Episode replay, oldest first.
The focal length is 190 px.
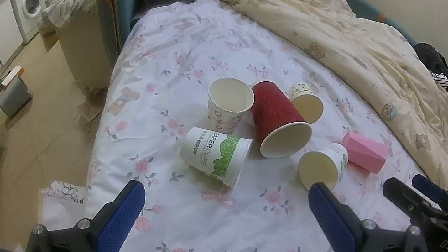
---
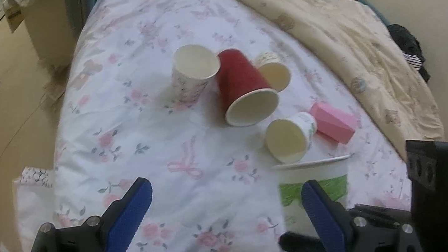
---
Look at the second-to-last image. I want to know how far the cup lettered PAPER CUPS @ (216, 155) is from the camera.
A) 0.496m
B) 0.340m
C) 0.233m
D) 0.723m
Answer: C
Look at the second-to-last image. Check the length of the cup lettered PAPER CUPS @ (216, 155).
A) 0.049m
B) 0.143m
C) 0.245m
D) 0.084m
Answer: D
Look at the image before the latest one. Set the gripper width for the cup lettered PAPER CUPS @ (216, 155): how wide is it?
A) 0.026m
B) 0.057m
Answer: B
